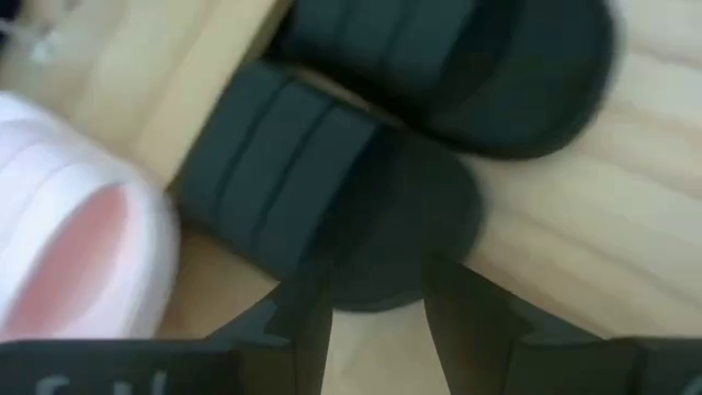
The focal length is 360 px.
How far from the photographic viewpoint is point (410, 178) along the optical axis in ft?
0.546

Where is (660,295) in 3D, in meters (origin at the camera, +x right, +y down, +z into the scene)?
(0.125, 0.038, 0.141)

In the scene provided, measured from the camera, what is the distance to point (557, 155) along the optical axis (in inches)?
6.53

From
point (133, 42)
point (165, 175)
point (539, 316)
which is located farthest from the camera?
point (133, 42)

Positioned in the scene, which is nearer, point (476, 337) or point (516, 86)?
point (476, 337)

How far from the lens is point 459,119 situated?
0.542 feet

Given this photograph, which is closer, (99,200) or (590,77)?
(590,77)

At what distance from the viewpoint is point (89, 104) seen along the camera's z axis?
9.96 inches

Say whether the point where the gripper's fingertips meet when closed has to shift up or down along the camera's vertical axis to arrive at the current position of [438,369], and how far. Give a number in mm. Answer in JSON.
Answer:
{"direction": "down", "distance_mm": 61}

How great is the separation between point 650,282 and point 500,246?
0.058m

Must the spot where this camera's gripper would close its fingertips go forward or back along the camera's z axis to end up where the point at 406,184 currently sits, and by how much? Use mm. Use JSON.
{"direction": "forward", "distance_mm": 57}

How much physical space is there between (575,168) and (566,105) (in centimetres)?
3.1

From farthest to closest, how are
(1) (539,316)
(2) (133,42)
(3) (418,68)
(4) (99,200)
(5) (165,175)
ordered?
(2) (133,42)
(5) (165,175)
(4) (99,200)
(3) (418,68)
(1) (539,316)

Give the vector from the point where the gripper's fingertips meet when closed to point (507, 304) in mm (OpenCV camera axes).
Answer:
(21, 2, -39)

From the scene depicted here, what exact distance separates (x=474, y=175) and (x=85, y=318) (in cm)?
21.1

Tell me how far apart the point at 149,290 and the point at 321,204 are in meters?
0.098

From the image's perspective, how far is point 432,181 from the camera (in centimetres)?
16.3

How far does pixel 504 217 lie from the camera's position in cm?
16.9

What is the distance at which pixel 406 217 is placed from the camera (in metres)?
0.164

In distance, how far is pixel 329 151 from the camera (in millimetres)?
158

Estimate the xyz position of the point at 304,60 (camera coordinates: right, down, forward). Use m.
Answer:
(-0.022, -0.071, 0.181)

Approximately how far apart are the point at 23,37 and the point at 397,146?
19.84 inches

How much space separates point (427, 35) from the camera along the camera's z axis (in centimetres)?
14.5

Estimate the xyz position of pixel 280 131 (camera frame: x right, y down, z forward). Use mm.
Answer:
(-31, -32, 163)

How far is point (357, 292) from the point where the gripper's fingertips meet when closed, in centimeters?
6.2

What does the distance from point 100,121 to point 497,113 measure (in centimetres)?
25.4

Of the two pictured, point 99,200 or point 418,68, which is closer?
point 418,68
